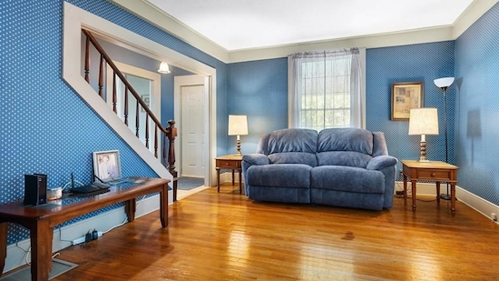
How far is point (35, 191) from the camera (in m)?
1.68
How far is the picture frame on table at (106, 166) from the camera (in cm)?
246.5
